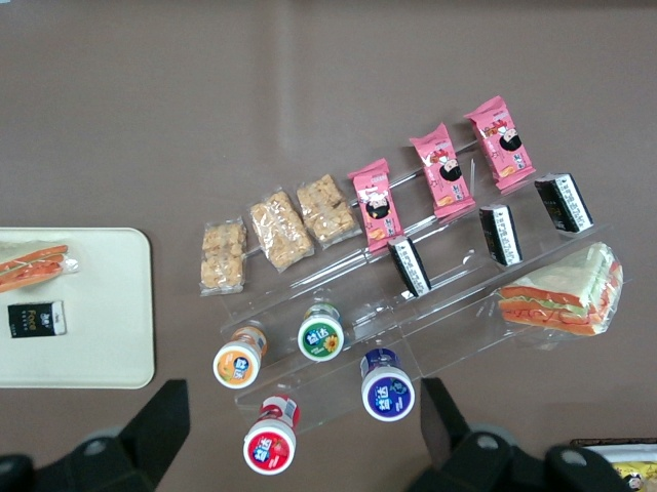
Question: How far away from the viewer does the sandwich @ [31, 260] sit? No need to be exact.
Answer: 59 centimeters.

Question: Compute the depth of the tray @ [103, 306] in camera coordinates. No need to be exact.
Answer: 65 centimeters.

